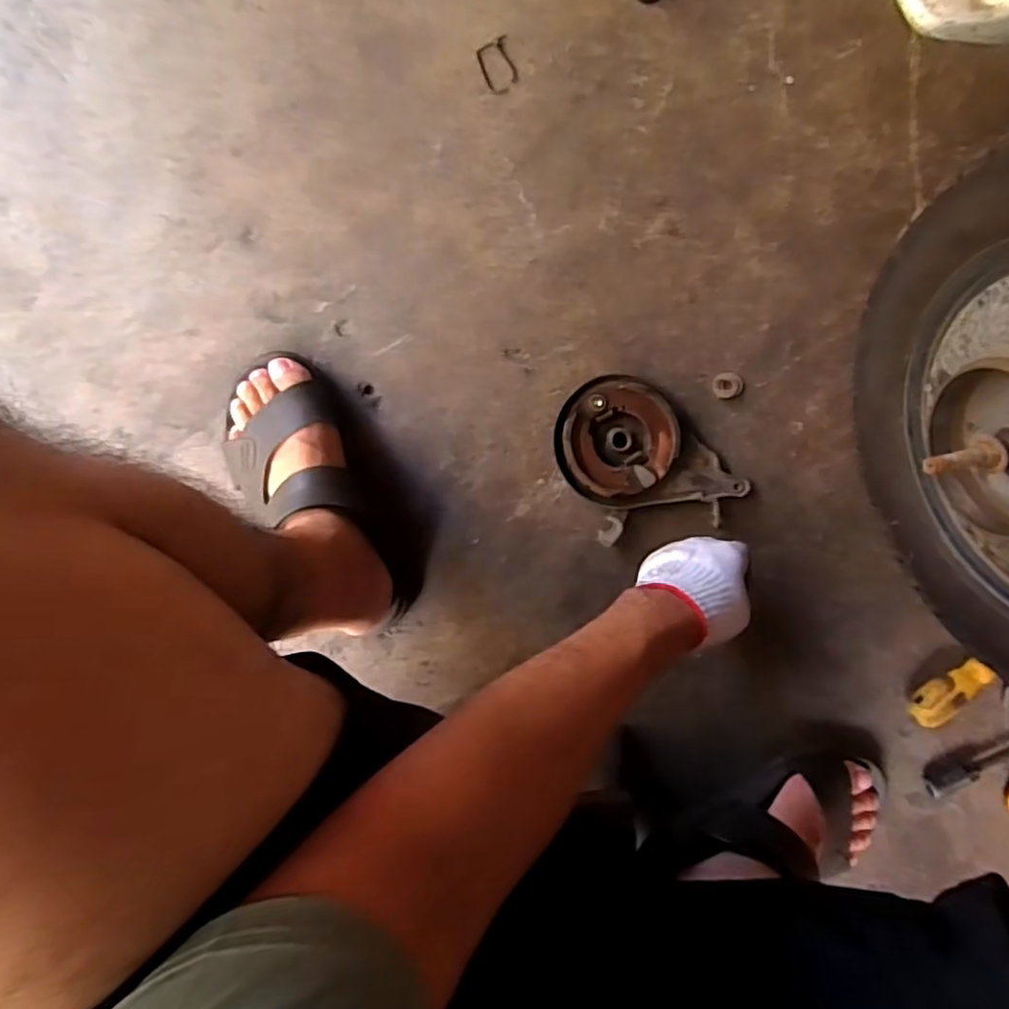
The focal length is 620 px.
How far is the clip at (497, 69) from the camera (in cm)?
58.9
